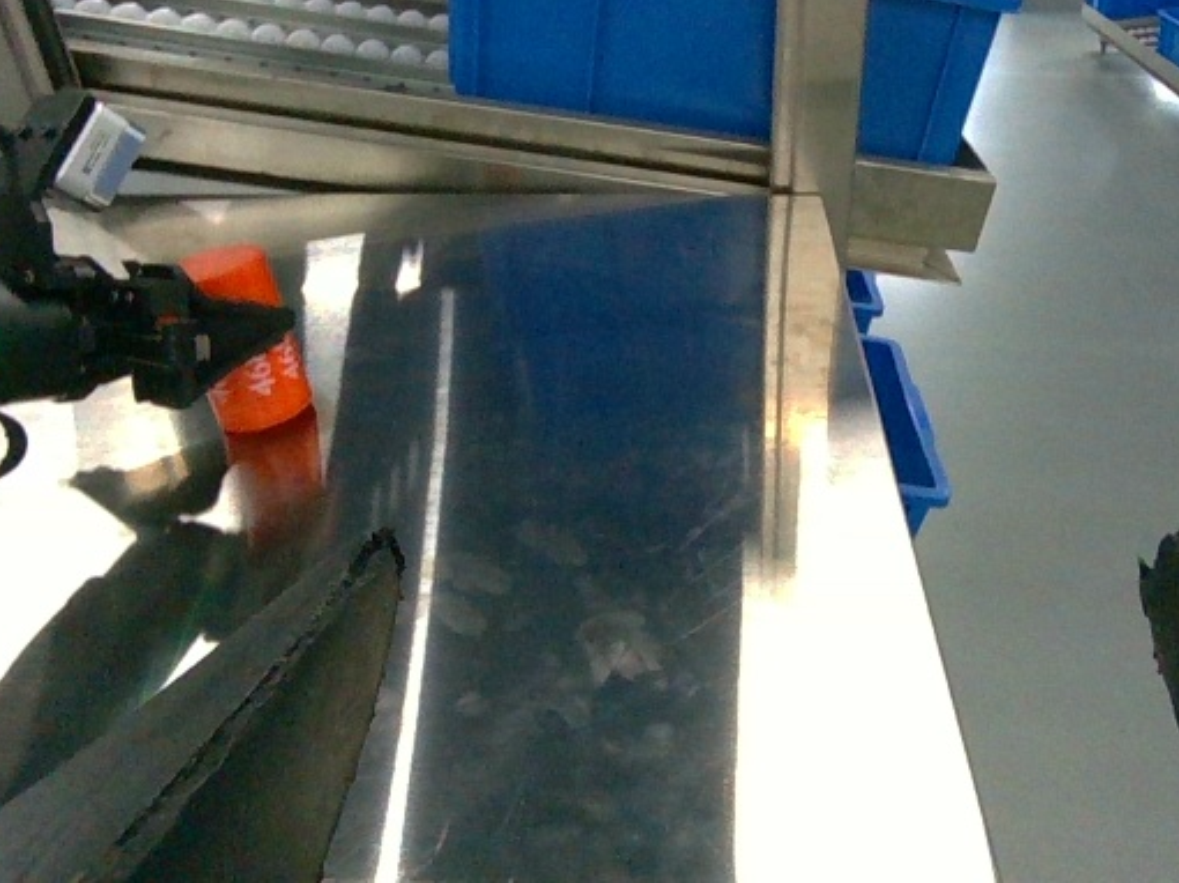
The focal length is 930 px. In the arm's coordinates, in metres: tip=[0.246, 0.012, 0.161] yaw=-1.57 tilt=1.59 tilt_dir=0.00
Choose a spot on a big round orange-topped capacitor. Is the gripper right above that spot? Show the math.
Big round orange-topped capacitor: pixel (264, 391)
Where the gripper would land: below the image
Error right in the image: about -0.220 m
Error up in the image: about 0.299 m
Image right, in the arm's axes = (cos(yaw), sin(yaw)) = (cos(-1.57), sin(-1.57)) = (0.001, -1.000)
Image up, in the arm's axes = (-sin(yaw), cos(yaw)) = (1.000, 0.001)
Move = error right * image right + error up * image up = -0.220 * (0.001, -1.000) + 0.299 * (1.000, 0.001) = (0.299, 0.220) m
New position = tip + move = (0.246, 0.012) + (0.299, 0.220) = (0.545, 0.232) m
Length of the move = sqrt(0.299^2 + 0.220^2) = 0.371 m
Lined up (within 0.02 m)? 0.371 >= 0.02, so no
